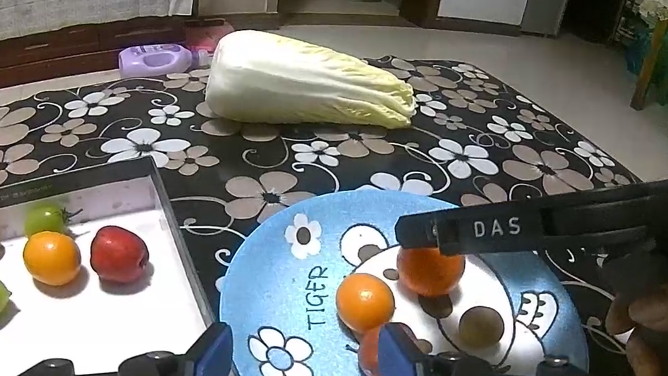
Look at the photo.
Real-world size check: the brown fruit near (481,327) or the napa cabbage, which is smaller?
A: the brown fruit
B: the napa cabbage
A
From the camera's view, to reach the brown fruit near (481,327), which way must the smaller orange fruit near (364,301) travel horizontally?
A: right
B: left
A
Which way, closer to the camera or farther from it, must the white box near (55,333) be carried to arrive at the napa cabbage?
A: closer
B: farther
B
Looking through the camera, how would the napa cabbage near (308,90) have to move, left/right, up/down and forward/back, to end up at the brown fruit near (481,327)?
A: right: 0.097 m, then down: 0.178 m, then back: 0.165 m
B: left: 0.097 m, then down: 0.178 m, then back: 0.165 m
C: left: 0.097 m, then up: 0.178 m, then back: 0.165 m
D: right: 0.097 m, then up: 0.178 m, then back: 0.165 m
A
